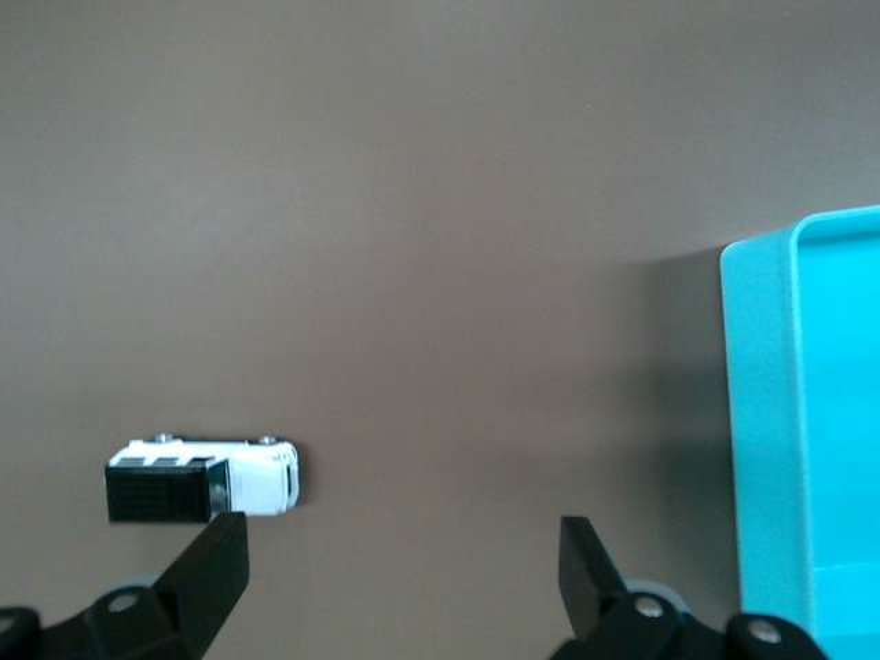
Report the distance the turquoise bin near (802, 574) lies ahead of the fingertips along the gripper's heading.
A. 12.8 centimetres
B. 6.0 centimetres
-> A
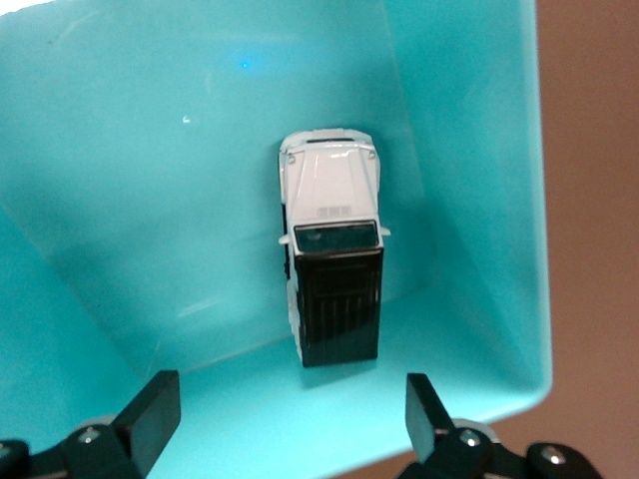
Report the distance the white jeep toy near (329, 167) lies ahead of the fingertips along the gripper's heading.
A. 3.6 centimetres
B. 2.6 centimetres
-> A
